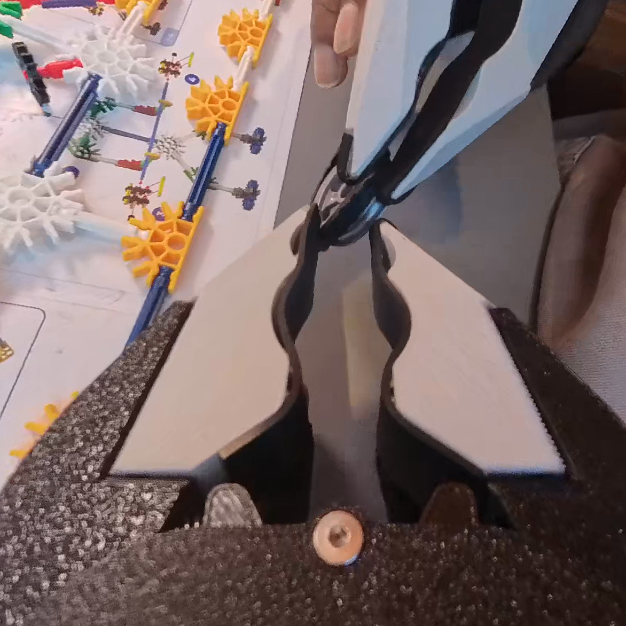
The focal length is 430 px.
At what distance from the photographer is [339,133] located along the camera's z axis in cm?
21.2

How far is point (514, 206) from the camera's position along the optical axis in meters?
0.22

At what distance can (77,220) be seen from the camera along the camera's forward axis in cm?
16.2

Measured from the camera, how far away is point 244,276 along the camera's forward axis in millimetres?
105

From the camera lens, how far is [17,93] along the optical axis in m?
0.18

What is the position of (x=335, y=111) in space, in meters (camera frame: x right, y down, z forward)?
(0.013, -0.107, 0.216)

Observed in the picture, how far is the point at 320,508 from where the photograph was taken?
0.15m

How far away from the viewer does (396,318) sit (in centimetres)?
10.2

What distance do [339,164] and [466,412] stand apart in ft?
0.29

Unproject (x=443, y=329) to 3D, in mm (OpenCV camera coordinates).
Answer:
(27, 3, 88)

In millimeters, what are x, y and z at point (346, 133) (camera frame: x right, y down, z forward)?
(11, -56, 125)

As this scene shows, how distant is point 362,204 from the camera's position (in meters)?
0.13

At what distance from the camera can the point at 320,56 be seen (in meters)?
0.16
